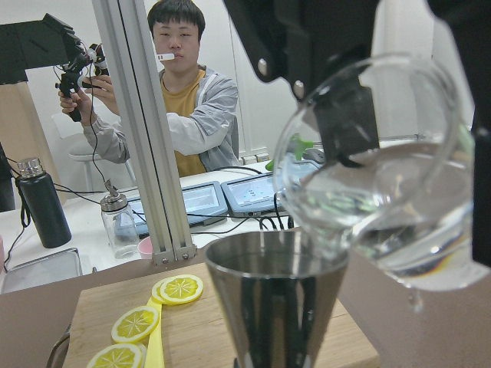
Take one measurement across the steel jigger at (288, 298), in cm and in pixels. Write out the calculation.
True span ≈ 3.9 cm
Edge pixels: (218, 298), (336, 298)
Span in the image = 336 - 218 = 118 px
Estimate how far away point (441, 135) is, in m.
0.098
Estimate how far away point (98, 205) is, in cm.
113.1
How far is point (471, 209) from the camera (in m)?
0.095
